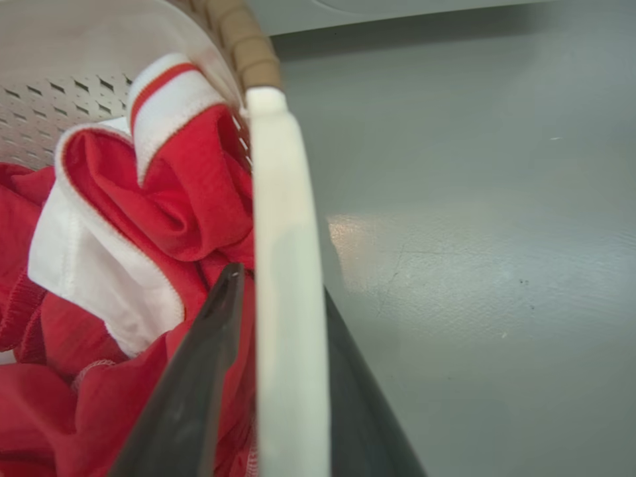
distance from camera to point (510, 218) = 18 cm
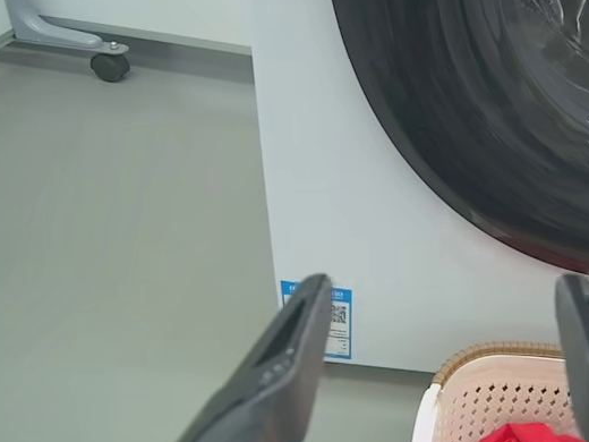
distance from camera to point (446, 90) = 38 cm
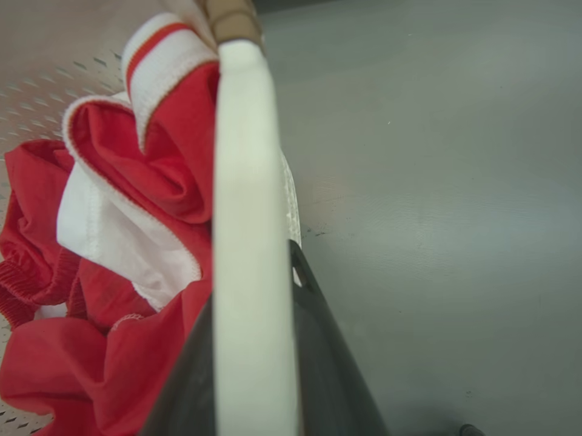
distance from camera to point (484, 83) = 35 cm
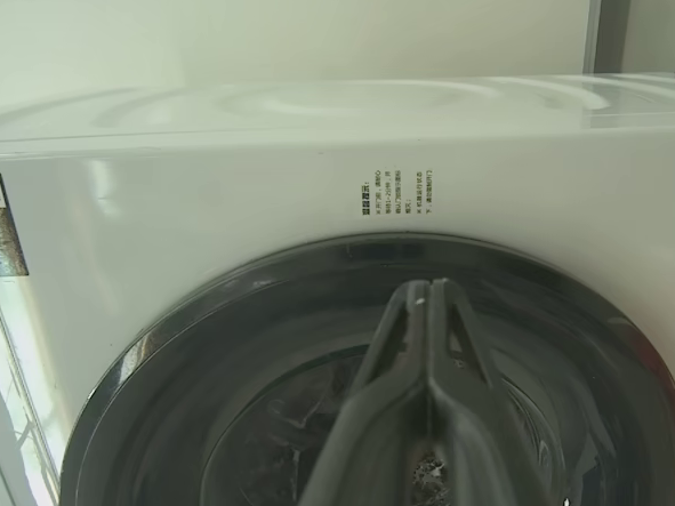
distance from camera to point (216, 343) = 41 cm
